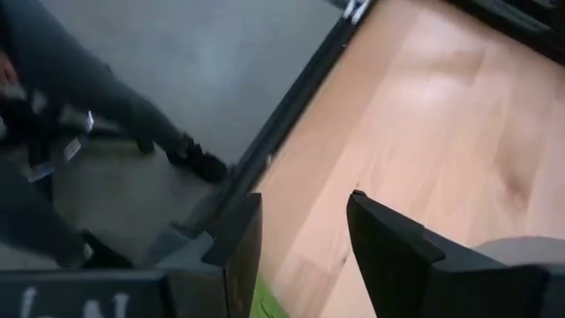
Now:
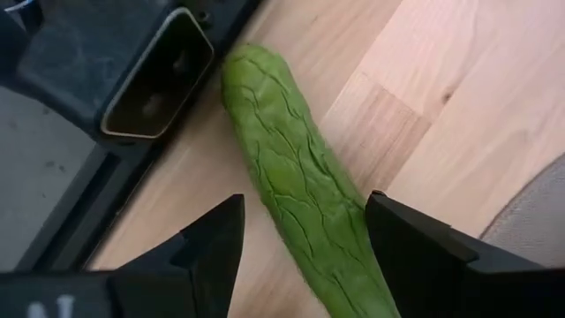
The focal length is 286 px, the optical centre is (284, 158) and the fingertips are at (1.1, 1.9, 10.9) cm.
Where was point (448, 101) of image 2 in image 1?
[345, 263]
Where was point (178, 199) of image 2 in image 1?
out of view
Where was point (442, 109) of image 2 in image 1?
[342, 268]
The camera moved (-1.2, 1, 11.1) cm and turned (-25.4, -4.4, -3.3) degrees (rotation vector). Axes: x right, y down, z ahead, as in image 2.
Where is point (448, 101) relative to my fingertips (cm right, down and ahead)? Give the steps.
Same point in image 1: (345, 263)
Lens distortion: small
Without the rotation = (345, 263) rotated by (25.4, 4.4, 3.3) degrees = (362, 136)
Shift in x = 362 - 448 = -86 px
Pixels from centre = 362 - 284 = 78 px
Depth = (focal length * move right - pixels from centre * move ahead) / shift = (286 * (-1.2) - 78 * 11.1) / (-86) = (-343.2 - 865.8) / (-86) = -1209 / (-86) = 14.1 cm
Right of the camera = (x - centre x) * depth / focal length = (448 - 284) * 14.1 / 286 = 8.1 cm
Down from the camera = (y - centre y) * depth / focal length = (101 - 158) * 14.1 / 286 = -2.8 cm
Offset = (right, down, depth) - fingertips = (8.1, -2.8, 14.1) - (1.1, 1.9, 10.9) = (7.0, -4.7, 3.2) cm
Is that point where the fingertips would close? no
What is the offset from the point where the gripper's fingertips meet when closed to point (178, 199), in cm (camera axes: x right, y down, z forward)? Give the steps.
Same point in image 1: out of view, so can't triangulate
Depth: about 13.1 cm
Right of the camera = (x - centre x) * depth / focal length = (178 - 284) * 13.1 / 286 = -4.9 cm
Down from the camera = (y - centre y) * depth / focal length = (199 - 158) * 13.1 / 286 = 1.9 cm
Offset = (right, down, depth) - fingertips = (-4.9, 1.9, 13.1) - (1.1, 1.9, 10.9) = (-6.0, 0.0, 2.2) cm
Is that point where the fingertips would close? no
